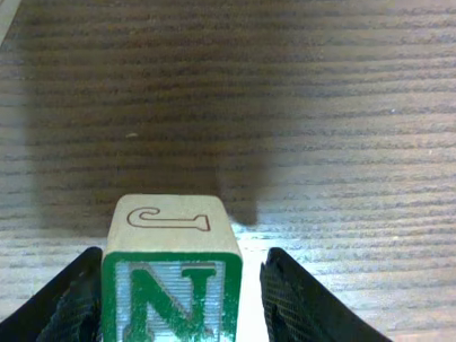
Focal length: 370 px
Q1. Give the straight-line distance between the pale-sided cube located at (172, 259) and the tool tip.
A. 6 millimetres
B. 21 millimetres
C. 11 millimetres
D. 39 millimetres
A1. B

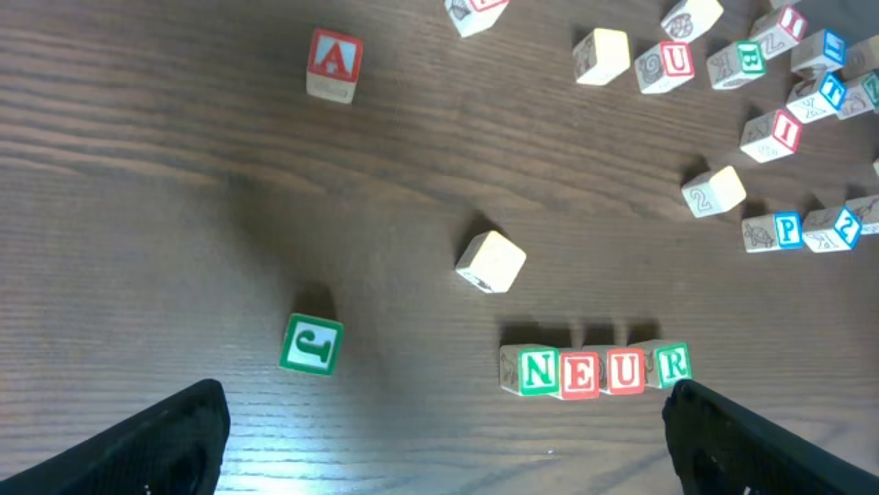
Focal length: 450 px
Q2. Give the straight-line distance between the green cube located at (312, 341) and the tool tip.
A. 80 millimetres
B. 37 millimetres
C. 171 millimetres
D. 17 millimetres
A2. C

